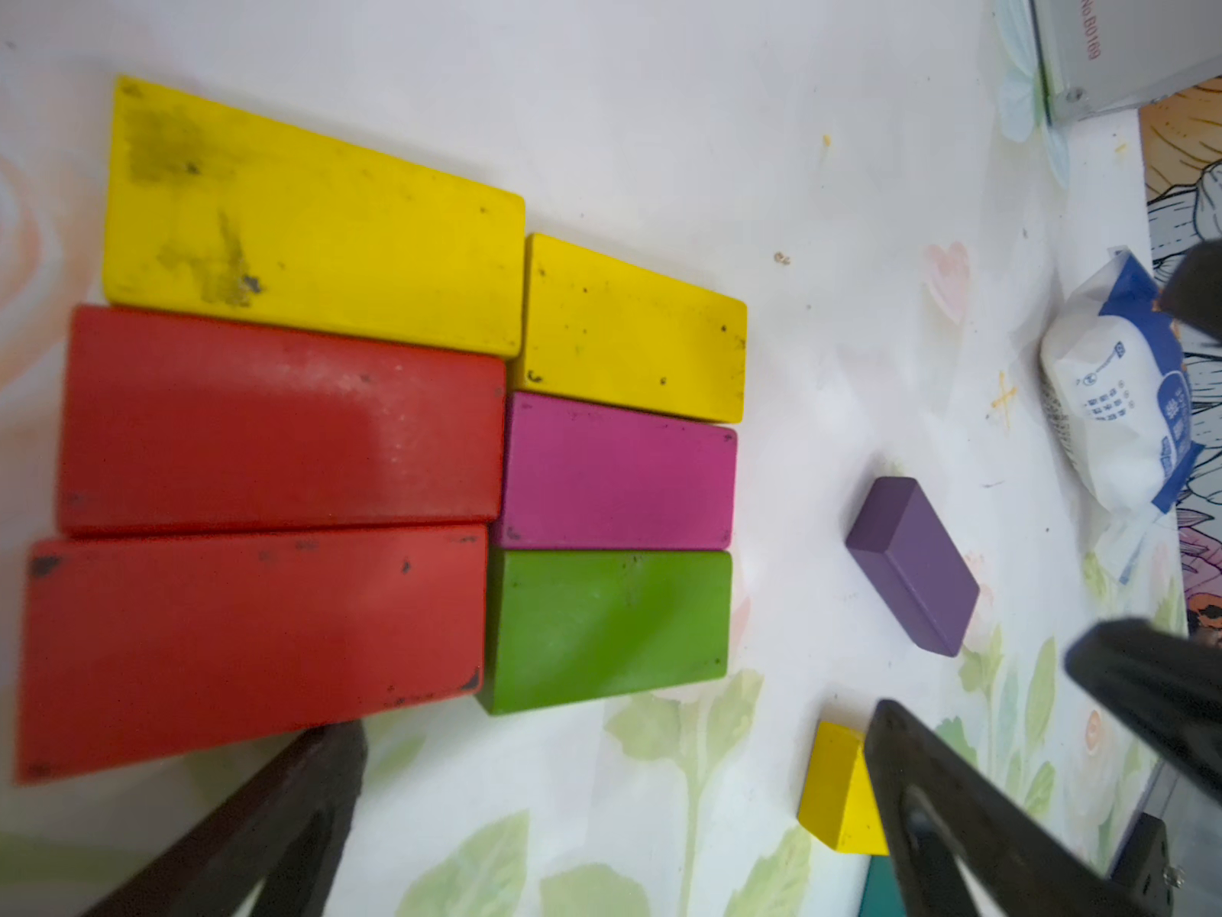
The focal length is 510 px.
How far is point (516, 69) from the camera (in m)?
0.118
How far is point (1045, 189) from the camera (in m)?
0.270
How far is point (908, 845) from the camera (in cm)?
8.5
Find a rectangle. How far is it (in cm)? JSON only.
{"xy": [202, 641], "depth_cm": 7.5}
